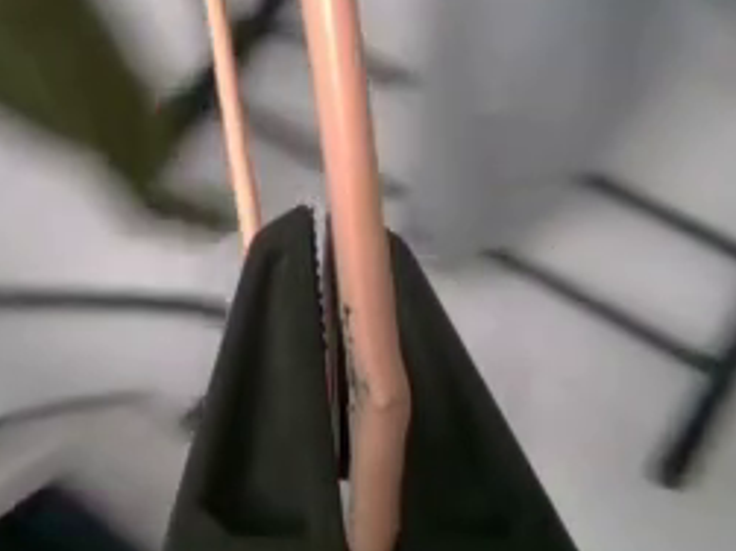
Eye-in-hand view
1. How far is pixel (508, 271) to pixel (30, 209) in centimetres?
61.0
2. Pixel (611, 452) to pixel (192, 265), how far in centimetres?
53.0
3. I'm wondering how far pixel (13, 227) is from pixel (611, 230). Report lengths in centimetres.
74.5
